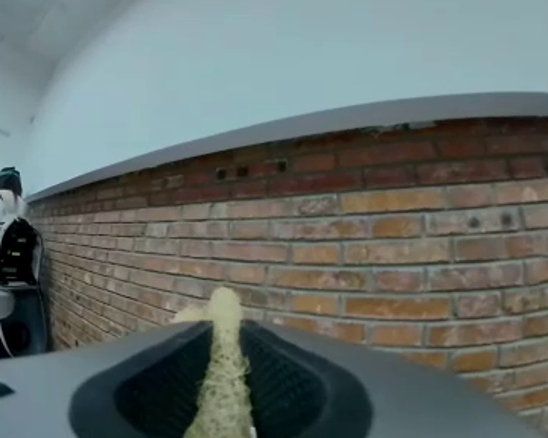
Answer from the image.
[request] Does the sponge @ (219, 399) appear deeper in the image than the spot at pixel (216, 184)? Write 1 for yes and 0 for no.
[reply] 0
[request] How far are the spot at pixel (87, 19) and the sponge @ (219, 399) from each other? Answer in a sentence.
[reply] The spot at pixel (87, 19) and the sponge @ (219, 399) sit about 106.2 in from each other.
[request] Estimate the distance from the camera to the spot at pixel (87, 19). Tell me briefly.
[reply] The spot at pixel (87, 19) sits 47.4 in from the camera.
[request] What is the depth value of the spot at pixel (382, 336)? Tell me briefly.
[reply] The depth of the spot at pixel (382, 336) is 18.5 in.
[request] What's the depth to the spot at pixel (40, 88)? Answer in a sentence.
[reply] The spot at pixel (40, 88) has a depth from the camera of 58.1 in.
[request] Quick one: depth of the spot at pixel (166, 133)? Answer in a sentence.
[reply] The spot at pixel (166, 133) has a depth from the camera of 23.8 in.
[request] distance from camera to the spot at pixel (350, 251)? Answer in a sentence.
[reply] The distance from the camera to the spot at pixel (350, 251) is 20.7 in.
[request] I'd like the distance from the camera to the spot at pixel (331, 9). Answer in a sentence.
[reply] Seen from the camera, the spot at pixel (331, 9) lies at a depth of 19.1 in.
